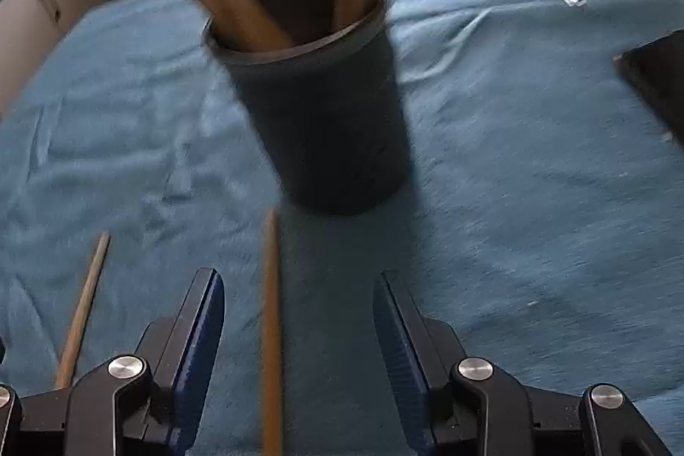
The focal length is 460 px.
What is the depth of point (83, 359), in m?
0.212
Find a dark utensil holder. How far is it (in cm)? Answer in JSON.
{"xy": [322, 100], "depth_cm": 17.3}
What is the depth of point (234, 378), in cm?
18.5
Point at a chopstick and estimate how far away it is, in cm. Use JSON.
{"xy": [273, 337], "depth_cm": 19.2}
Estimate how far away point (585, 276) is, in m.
0.163
